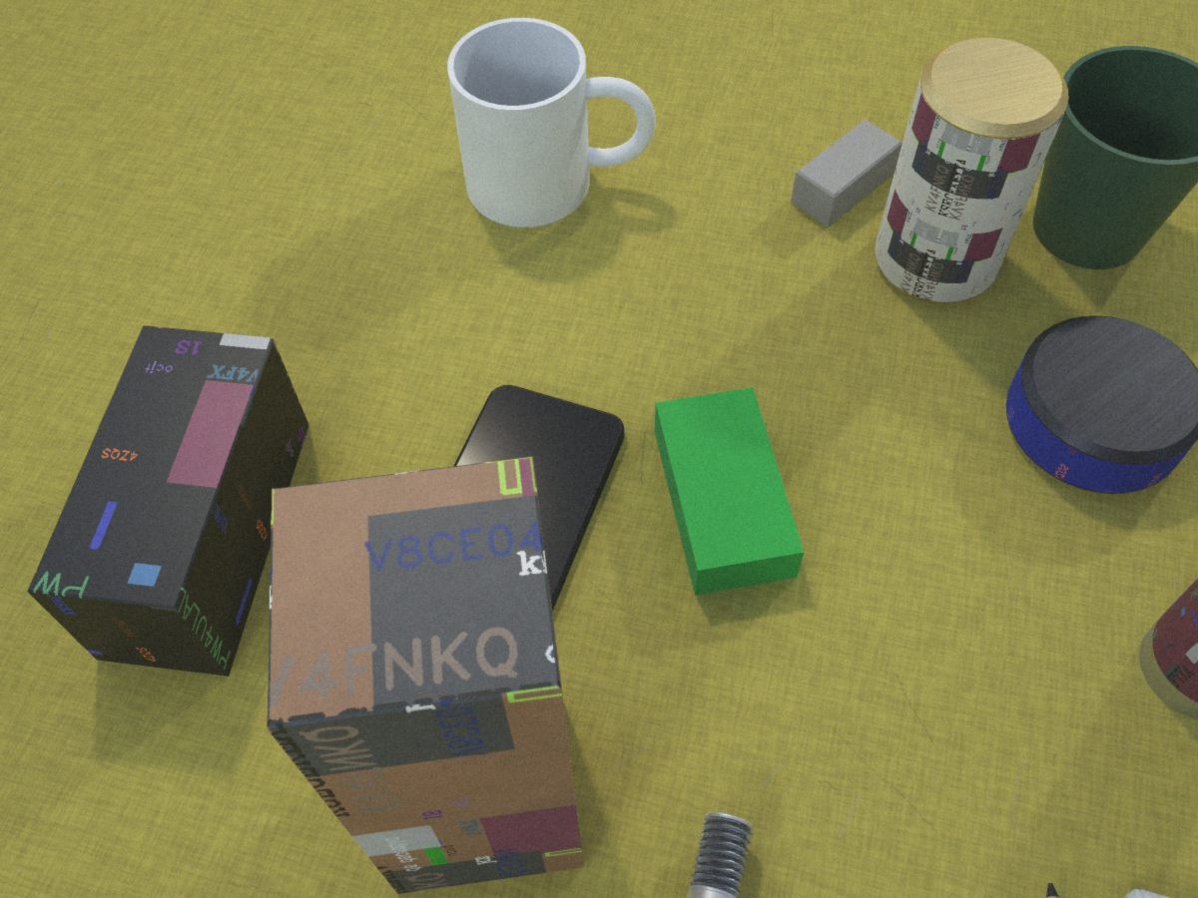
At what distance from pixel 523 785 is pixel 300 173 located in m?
0.436

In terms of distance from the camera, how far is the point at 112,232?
0.648 metres

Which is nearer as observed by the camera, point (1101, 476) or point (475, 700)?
point (475, 700)

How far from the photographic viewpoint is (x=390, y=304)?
617 mm

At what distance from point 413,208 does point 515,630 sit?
40.7 centimetres

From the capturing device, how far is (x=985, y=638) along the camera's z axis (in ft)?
1.672

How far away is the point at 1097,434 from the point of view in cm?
52.4

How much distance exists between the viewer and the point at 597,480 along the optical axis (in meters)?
0.547

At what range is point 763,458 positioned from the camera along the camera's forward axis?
0.531 m

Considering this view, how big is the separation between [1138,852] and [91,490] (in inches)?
17.58

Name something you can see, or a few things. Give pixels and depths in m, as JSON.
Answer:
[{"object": "box", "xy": [424, 671], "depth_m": 0.295}, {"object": "cup", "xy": [1107, 184], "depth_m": 0.562}]

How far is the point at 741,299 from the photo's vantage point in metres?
0.614

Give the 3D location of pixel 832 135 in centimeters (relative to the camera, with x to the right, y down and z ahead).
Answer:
(13.7, -18.4, 67.9)

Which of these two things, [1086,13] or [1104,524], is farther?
[1086,13]

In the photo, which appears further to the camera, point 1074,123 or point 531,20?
point 531,20

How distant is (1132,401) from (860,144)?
20.8 centimetres

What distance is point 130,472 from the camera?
1.571ft

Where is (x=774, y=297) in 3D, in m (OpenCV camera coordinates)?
(0.093, -0.080, 0.615)
